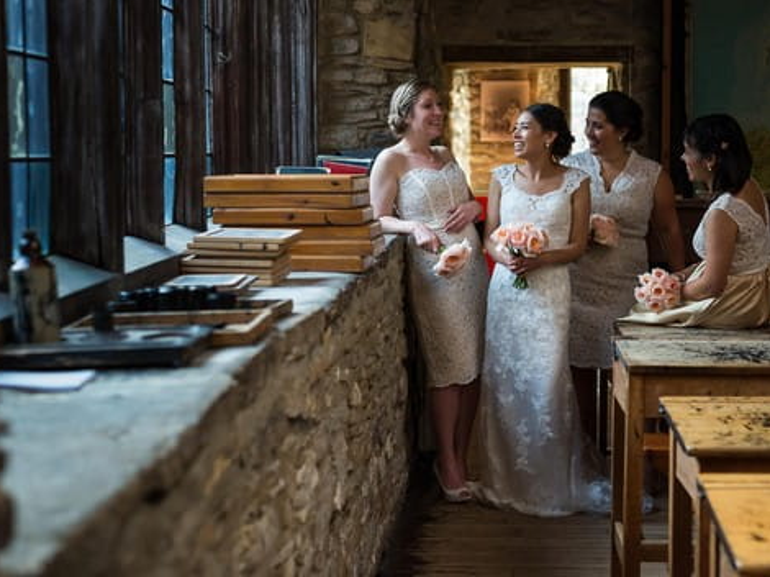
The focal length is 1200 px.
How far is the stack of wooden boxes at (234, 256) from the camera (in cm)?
371.9
